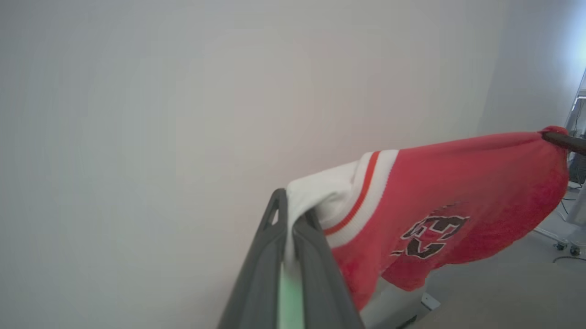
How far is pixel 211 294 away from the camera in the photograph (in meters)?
0.311

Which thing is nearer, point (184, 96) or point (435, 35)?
point (184, 96)

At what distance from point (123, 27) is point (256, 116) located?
141mm

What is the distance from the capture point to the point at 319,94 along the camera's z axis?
11.21 inches

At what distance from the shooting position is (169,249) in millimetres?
267

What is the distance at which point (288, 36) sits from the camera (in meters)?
0.247

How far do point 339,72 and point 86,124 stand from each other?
0.276m

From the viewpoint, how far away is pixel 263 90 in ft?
0.833

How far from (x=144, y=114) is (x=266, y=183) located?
0.151 metres

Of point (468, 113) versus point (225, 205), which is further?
point (468, 113)

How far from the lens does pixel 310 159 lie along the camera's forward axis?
30.9cm

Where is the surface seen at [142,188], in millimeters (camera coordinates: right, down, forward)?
(-159, 16, 235)

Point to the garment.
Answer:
(457,183)

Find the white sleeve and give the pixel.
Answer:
[327, 191]

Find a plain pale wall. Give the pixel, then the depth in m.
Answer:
[137, 136], 0.217 m

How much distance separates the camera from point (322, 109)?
294 millimetres

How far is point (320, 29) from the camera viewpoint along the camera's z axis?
0.259 m

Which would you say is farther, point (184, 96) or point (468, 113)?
point (468, 113)

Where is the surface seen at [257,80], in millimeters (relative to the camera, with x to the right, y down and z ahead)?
(-38, -104, 248)

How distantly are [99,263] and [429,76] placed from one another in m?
0.518
